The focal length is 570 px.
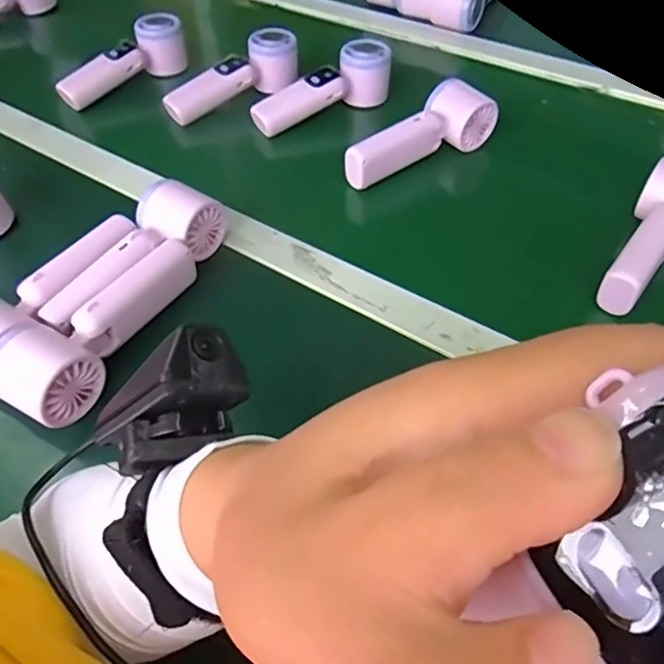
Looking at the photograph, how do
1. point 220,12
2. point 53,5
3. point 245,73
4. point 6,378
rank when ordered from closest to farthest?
point 6,378 → point 245,73 → point 53,5 → point 220,12

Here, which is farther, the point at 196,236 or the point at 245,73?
the point at 245,73

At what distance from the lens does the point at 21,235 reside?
1.777 feet

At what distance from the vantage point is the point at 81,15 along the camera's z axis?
1.101 m

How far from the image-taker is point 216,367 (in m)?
0.200

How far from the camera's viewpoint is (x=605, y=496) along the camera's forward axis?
8.1 cm

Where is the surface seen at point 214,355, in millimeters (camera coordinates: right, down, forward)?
(-41, 8, 200)

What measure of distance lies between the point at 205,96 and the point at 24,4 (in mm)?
417

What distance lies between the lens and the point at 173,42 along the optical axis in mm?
714

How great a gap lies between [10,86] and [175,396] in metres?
0.961

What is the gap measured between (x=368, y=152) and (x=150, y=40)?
0.358m

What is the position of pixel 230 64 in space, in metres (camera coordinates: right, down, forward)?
(-0.115, -0.303, 0.647)

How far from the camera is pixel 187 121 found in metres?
0.651

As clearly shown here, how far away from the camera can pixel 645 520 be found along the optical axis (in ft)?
0.266

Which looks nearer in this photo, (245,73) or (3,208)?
(3,208)

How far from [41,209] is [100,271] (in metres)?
0.174

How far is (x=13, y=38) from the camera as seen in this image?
85.7 cm

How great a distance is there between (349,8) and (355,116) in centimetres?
43.8

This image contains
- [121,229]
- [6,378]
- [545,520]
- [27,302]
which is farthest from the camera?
[121,229]

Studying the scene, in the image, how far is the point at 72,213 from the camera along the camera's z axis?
0.565m

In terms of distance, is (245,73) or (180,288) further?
(245,73)

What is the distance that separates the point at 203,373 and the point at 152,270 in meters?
0.270

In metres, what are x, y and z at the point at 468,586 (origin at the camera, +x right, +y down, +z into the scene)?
(0.019, 0.036, 0.081)
